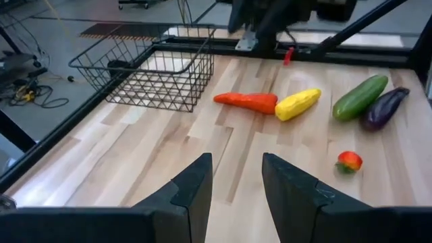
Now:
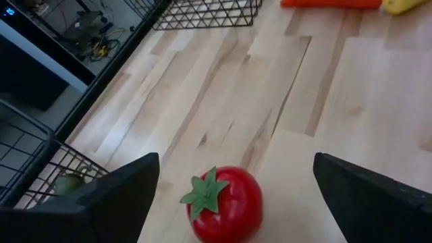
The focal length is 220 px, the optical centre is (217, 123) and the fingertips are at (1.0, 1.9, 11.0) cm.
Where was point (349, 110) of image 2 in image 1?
[254, 184]
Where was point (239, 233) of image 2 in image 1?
out of view
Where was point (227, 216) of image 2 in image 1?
out of view
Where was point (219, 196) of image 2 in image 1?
out of view
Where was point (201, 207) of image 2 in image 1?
out of view
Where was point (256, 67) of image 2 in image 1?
[194, 146]
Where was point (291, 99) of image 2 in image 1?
[218, 174]
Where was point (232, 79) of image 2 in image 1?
[175, 155]
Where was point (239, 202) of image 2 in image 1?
out of view
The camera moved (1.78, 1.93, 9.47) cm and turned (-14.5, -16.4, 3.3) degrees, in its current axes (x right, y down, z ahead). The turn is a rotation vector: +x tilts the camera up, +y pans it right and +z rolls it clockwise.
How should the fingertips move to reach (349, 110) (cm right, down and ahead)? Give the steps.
Match in image 1: (254, 184)
Lens distortion: small, but the parallax is too slight for a reliable depth
Depth by eye: about 23.8 cm
Right of the camera: about 14.5 cm
Down from the camera: about -1.4 cm
From the fingertips = (right, down, depth) - fingertips = (14.5, -1.4, 23.8) - (1.0, 1.9, 11.0) = (13.5, -3.3, 12.8) cm
Is that point where the fingertips would close? no
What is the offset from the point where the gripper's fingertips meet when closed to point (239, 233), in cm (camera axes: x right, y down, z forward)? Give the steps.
Match in image 1: out of view, so can't triangulate
Depth by eye: about 17.1 cm
Right of the camera = (x - centre x) * depth / focal length = (239 - 217) * 17.1 / 220 = 1.7 cm
Down from the camera = (y - centre y) * depth / focal length = (233 - 123) * 17.1 / 220 = 8.6 cm
From the fingertips = (right, down, depth) - fingertips = (1.7, 8.6, 17.1) - (1.0, 1.9, 11.0) = (0.7, 6.7, 6.1) cm
Is that point where the fingertips would close? no
